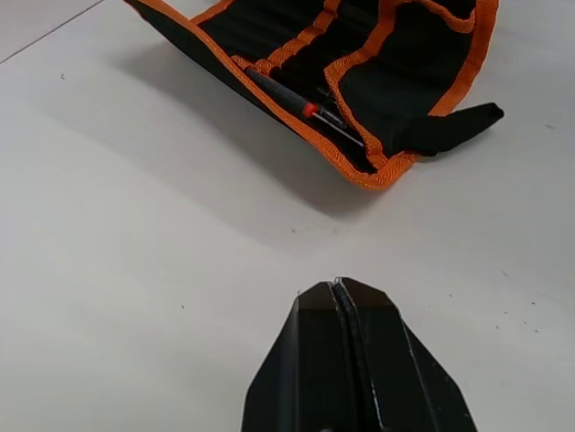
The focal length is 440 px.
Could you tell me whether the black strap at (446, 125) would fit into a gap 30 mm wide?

yes

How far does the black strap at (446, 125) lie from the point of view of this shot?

21 cm

